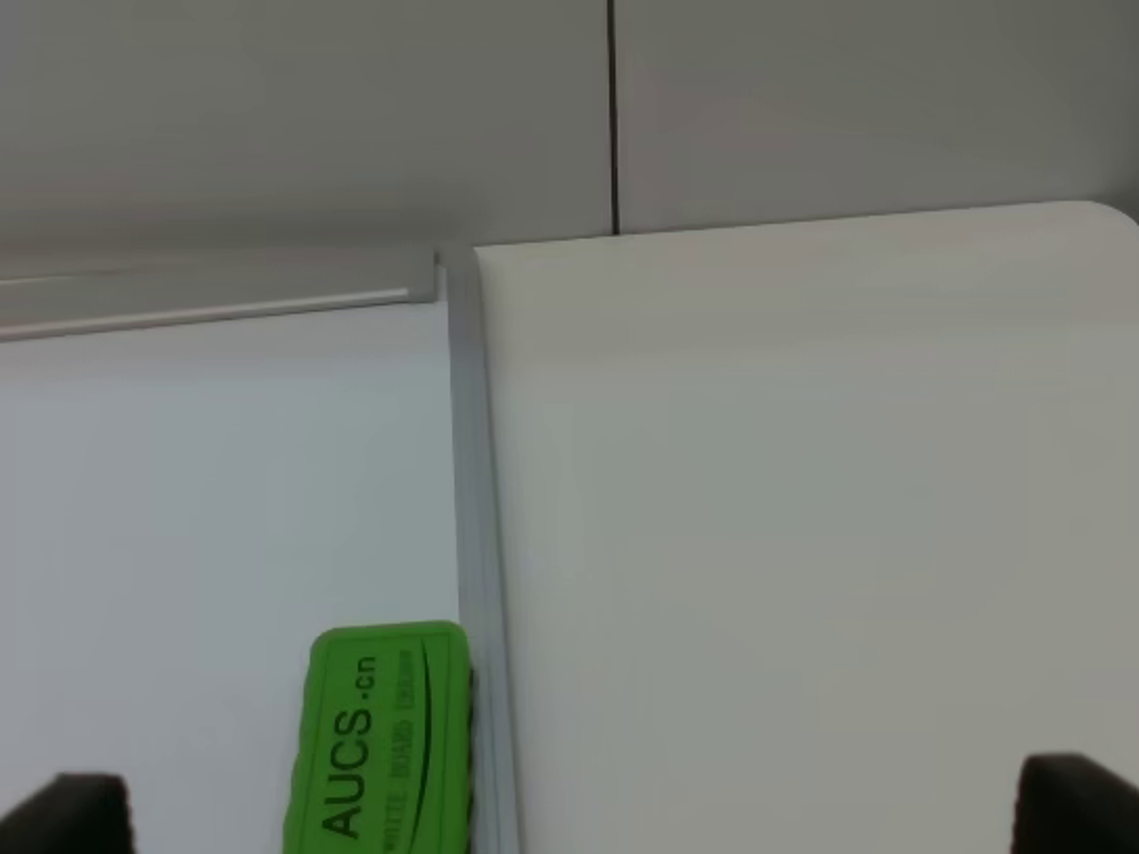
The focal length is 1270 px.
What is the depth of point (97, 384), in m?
0.60
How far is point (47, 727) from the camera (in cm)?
46.7
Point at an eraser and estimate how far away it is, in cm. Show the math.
Position in the image: (382, 773)
Opposite edges: (294, 775), (470, 779)
Size in the image = sqrt((470 - 294)^2 + (779 - 775)^2) = 176 px
True size: about 5.9 cm
Distance from the camera = focal length * true size / size in the image = 1270 * 5.9 / 176 = 42.6 cm
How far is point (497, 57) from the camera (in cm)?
63.8
